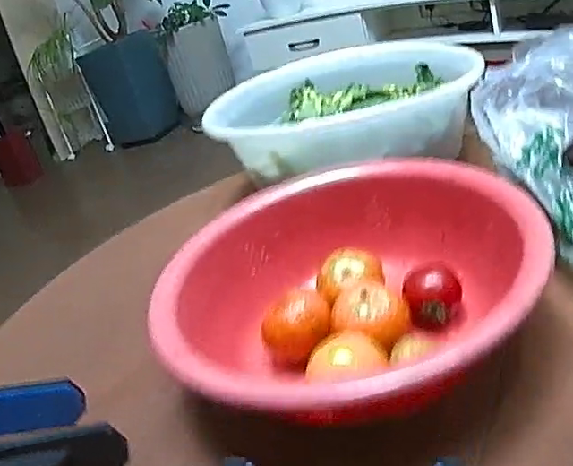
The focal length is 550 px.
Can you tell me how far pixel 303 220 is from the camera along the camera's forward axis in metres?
0.32

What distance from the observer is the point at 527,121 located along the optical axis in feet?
0.96

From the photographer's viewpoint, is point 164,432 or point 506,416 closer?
point 506,416

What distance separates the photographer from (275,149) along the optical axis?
1.199 ft

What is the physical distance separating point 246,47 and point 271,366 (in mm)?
2298

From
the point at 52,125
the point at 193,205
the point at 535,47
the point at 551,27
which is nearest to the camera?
the point at 535,47

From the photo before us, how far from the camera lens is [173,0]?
2.40 m

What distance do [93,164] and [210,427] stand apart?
2.62 m

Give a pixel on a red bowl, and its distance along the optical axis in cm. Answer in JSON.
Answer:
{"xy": [233, 259], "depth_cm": 30.8}

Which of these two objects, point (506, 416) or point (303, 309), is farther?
point (303, 309)

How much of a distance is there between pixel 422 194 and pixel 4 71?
10.459 ft

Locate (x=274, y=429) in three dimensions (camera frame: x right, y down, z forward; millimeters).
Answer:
(-6, 88, 238)

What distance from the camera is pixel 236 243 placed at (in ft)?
1.02

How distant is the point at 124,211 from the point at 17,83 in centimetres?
152.5

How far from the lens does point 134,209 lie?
76.64 inches

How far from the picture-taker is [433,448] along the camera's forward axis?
0.663 ft

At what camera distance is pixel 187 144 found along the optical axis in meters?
2.40

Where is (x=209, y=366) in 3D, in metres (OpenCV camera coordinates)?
(-0.029, 0.049, 0.201)
